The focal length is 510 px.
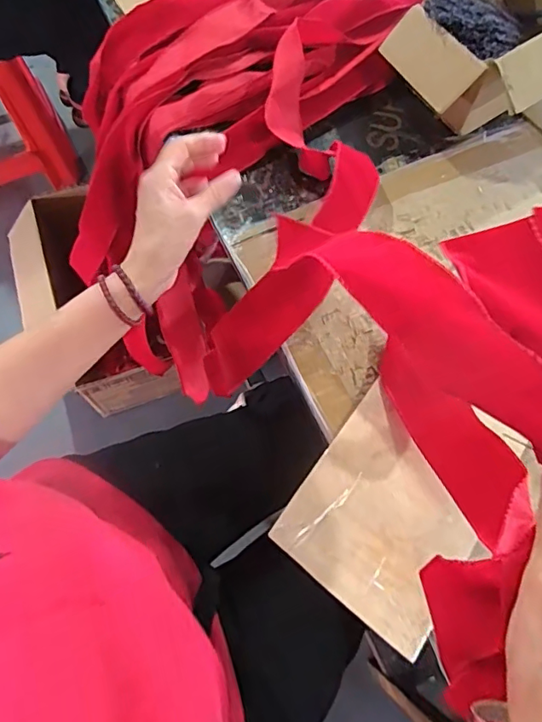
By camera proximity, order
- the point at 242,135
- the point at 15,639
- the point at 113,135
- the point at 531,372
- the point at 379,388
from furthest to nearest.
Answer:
the point at 113,135
the point at 242,135
the point at 379,388
the point at 531,372
the point at 15,639

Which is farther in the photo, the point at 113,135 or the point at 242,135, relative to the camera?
the point at 113,135

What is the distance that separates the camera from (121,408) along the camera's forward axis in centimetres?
115.6

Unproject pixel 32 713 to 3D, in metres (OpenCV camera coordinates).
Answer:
(-0.103, 0.147, 0.245)

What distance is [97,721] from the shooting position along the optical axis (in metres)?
0.27

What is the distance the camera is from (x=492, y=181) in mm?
605

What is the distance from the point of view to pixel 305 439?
596mm

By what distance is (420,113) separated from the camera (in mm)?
633

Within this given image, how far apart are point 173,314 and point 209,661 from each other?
18.51 inches

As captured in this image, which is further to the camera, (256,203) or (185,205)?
(256,203)

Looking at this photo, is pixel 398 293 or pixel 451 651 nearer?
pixel 398 293

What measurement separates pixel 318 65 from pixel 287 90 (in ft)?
0.29

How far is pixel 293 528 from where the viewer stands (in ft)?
1.58

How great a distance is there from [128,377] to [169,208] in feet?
2.15

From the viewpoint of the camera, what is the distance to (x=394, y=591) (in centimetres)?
47.2

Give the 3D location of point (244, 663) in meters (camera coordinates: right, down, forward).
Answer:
(-0.029, 0.291, 0.569)

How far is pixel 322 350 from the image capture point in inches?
20.85

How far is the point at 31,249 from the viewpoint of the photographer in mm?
1188

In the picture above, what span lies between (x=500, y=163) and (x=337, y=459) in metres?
0.42

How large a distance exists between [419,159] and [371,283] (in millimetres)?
367

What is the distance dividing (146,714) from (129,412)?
95.0 cm

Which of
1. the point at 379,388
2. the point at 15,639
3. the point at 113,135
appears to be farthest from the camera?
the point at 113,135

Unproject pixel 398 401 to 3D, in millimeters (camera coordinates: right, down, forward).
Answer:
(119, 32, 499)
